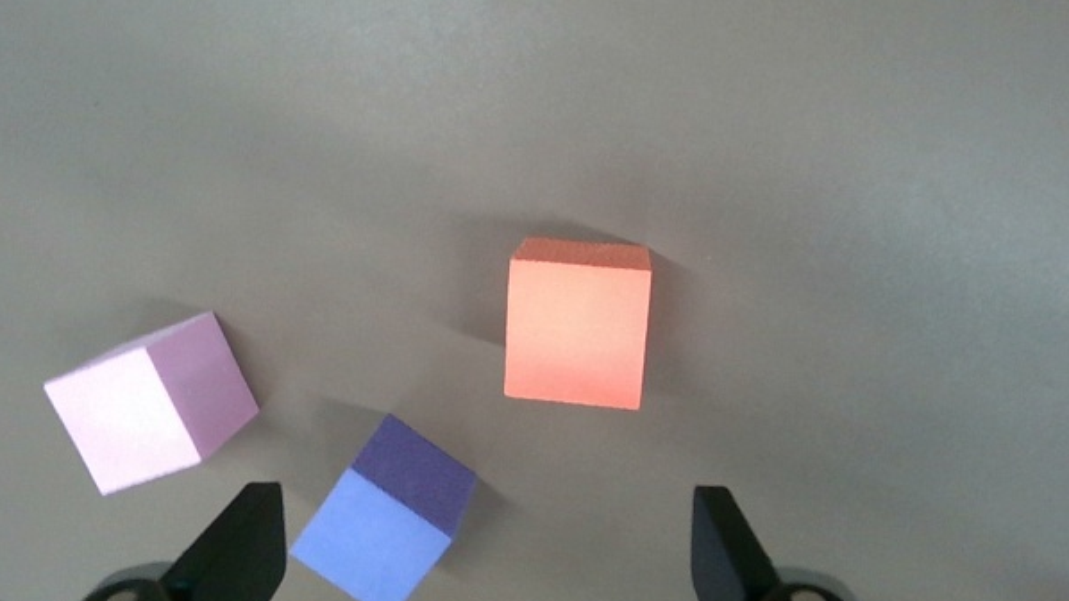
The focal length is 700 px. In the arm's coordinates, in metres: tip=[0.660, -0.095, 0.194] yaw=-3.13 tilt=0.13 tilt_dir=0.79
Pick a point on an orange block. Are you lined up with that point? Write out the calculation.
Orange block: at (580, 292)
Spot straight below the gripper: (536, 351)
Error right in the image: about 0.018 m
Error up in the image: about 0.026 m
Image right, in the arm's axes = (cos(yaw), sin(yaw)) = (cos(-3.13), sin(-3.13)) = (-1.000, -0.012)
Image up, in the arm's axes = (-sin(yaw), cos(yaw)) = (0.012, -1.000)
Move = error right * image right + error up * image up = 0.018 * (-1.000, -0.012) + 0.026 * (0.012, -1.000) = (-0.018, -0.026) m
New position = tip + move = (0.660, -0.095) + (-0.018, -0.026) = (0.642, -0.121) m
Length of the move = sqrt((-0.018)^2 + (-0.026)^2) = 0.032 m
Lined up (within 0.02 m)? 0.032 >= 0.02, so no
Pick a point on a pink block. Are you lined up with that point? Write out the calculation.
Pink block: at (158, 403)
Spot straight below the gripper: (536, 351)
Error right in the image: about -0.180 m
Error up in the image: about -0.029 m
Image right, in the arm's axes = (cos(yaw), sin(yaw)) = (cos(-3.13), sin(-3.13)) = (-1.000, -0.012)
Image up, in the arm's axes = (-sin(yaw), cos(yaw)) = (0.012, -1.000)
Move = error right * image right + error up * image up = -0.180 * (-1.000, -0.012) + (-0.029) * (0.012, -1.000) = (0.180, 0.031) m
New position = tip + move = (0.660, -0.095) + (0.180, 0.031) = (0.840, -0.064) m
Length of the move = sqrt(0.180^2 + 0.031^2) = 0.183 m
Lined up (within 0.02 m)? 0.183 >= 0.02, so no
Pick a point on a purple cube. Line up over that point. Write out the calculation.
Purple cube: at (388, 519)
Spot straight below the gripper: (536, 351)
Error right in the image: about -0.072 m
Error up in the image: about -0.085 m
Image right, in the arm's axes = (cos(yaw), sin(yaw)) = (cos(-3.13), sin(-3.13)) = (-1.000, -0.012)
Image up, in the arm's axes = (-sin(yaw), cos(yaw)) = (0.012, -1.000)
Move = error right * image right + error up * image up = -0.072 * (-1.000, -0.012) + (-0.085) * (0.012, -1.000) = (0.071, 0.086) m
New position = tip + move = (0.660, -0.095) + (0.071, 0.086) = (0.731, -0.009) m
Length of the move = sqrt(0.071^2 + 0.086^2) = 0.112 m
Already lined up (within 0.02 m)? 0.112 >= 0.02, so no
